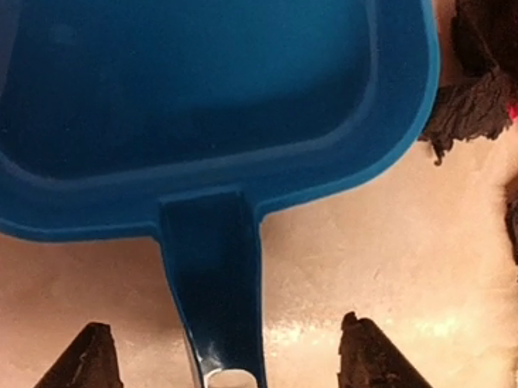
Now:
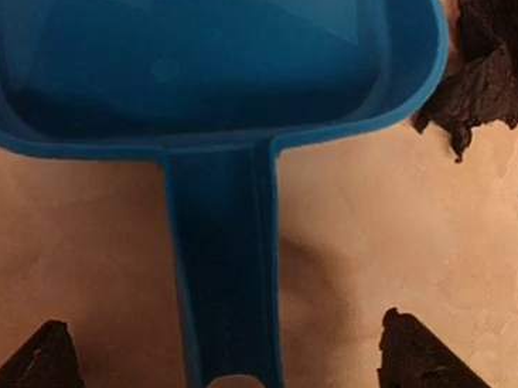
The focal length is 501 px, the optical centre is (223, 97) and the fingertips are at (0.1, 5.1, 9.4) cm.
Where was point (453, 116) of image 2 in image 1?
[436, 133]
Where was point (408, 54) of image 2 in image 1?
[392, 90]
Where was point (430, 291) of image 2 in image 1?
[400, 276]
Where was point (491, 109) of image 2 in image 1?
[475, 127]
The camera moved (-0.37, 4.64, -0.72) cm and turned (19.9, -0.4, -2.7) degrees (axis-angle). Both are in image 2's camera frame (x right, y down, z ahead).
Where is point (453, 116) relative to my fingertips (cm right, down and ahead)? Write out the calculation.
Same point in image 1: (436, 133)
Lens distortion: significant, but it mostly cancels in the depth
Corrected for the turn = (436, 133) rotated by (-19.9, 0.4, 2.7) degrees = (454, 332)
Disparity in y = 332 - 116 = 216 px
Pixels from centre = 332 - 97 = 235 px
Depth = (focal length · move down - pixels from centre · move ahead) / disparity = (501 · 4.64 - 235 · (-0.72)) / 216 = (2324.64 - (-169.2)) / 216 = 2493.84 / 216 = 11.5 cm
Right of the camera ≈ 5.7 cm
Down from the camera ≈ 0.5 cm
From the fingertips = (right, down, depth) - fingertips = (5.7, 0.5, 11.5) - (0.1, 5.1, 9.4) = (5.6, -4.6, 2.1) cm
Between the fingers? no
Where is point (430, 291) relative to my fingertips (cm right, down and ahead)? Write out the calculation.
Same point in image 1: (400, 276)
Lens distortion: significant, but it mostly cancels in the depth
Corrected for the turn = (400, 276) rotated by (-19.9, 0.4, 2.7) degrees = (429, 523)
Disparity in y = 523 - 291 = 232 px
Pixels from centre = 523 - 97 = 426 px
Depth = (focal length · move down - pixels from centre · move ahead) / disparity = (501 · 4.64 - 426 · (-0.72)) / 232 = (2324.64 - (-306.72)) / 232 = 2631.36 / 232 = 11.3 cm
Right of the camera ≈ 5.3 cm
Down from the camera ≈ 4.9 cm
From the fingertips = (right, down, depth) - fingertips = (5.3, 4.9, 11.3) - (0.1, 5.1, 9.4) = (5.2, -0.2, 1.9) cm
Between the fingers? no
